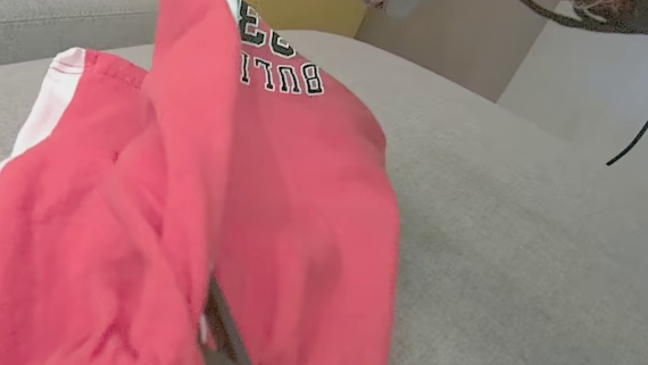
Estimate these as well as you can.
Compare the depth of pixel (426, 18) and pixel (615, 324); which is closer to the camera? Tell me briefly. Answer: Pixel (615, 324), I think.
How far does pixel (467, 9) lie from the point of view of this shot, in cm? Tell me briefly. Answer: Estimated at 87.3 cm.
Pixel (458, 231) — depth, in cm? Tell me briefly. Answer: Somewhere near 32.9 cm.
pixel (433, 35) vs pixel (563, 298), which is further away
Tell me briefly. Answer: Pixel (433, 35), I'd say.
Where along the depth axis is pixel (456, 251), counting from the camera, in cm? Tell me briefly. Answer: About 31.1 cm from the camera.
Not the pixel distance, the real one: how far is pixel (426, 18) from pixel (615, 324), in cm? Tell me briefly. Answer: ~66.1 cm
